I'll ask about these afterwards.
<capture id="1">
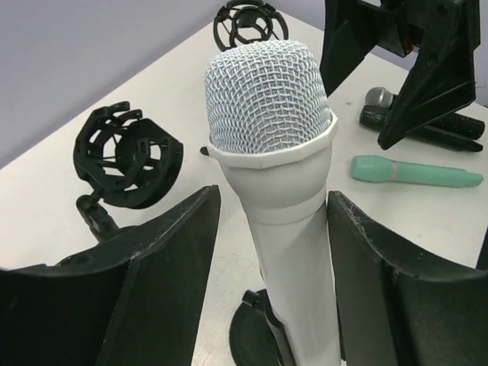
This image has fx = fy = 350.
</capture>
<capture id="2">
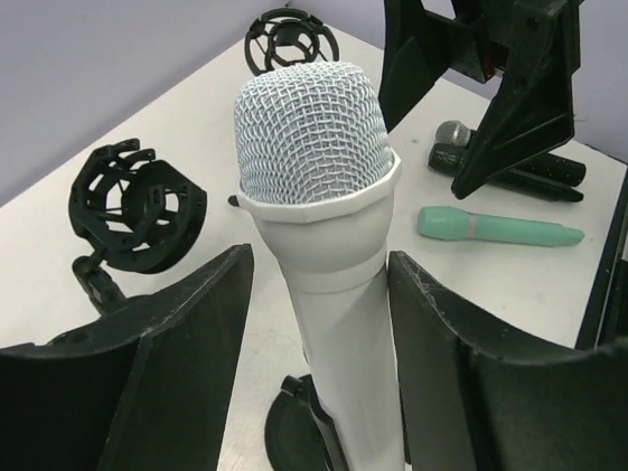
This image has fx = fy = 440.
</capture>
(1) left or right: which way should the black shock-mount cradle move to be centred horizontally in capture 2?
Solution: Right.
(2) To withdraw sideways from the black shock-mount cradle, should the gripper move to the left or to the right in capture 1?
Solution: Right.
